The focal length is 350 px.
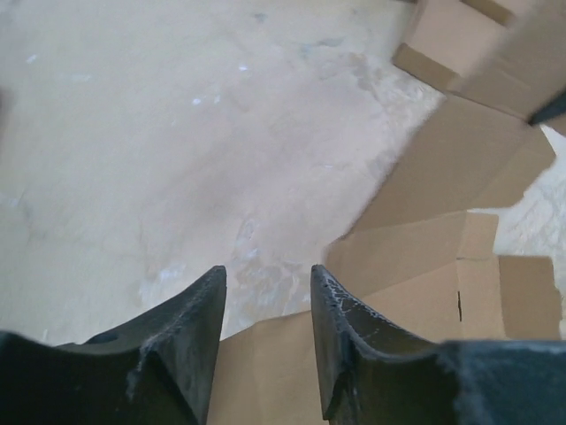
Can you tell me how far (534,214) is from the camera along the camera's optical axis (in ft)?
1.366

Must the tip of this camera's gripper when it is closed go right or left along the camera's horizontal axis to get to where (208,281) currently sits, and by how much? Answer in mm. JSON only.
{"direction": "left", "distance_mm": 20}

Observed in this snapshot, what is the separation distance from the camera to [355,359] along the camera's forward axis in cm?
5.3

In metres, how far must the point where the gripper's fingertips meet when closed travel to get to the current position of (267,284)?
0.175

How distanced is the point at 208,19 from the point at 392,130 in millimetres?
257

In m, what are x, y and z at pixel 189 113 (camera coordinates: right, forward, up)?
(-0.103, 0.360, 0.107)

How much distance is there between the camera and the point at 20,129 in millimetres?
317

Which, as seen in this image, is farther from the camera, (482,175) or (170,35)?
(170,35)

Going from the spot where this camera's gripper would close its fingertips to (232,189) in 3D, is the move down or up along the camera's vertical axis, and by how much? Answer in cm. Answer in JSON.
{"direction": "up", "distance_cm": 5.0}

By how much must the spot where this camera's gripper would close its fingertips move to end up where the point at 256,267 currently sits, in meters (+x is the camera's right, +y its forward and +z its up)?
(-0.020, 0.174, -0.024)

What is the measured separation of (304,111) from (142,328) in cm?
34.9

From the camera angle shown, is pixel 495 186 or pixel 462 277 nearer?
pixel 495 186

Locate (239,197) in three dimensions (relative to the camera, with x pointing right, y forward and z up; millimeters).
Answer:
(-48, 341, 17)

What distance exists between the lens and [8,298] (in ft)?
0.888

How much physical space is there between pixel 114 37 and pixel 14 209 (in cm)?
21.0

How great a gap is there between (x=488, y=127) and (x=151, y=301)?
28.4 cm

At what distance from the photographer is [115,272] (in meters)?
0.294

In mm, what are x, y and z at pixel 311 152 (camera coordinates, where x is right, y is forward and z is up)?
(26, 377, 68)

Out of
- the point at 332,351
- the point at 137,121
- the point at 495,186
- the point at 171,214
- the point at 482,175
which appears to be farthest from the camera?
the point at 137,121

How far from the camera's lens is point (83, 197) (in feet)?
1.013

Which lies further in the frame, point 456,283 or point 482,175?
point 456,283

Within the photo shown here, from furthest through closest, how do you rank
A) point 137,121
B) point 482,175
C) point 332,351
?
point 137,121 > point 482,175 > point 332,351

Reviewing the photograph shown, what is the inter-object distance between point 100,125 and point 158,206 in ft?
0.339

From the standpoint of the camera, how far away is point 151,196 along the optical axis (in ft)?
1.059

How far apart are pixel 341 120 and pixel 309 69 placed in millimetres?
77

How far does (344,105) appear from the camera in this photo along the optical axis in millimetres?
408

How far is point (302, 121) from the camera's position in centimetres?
38.7
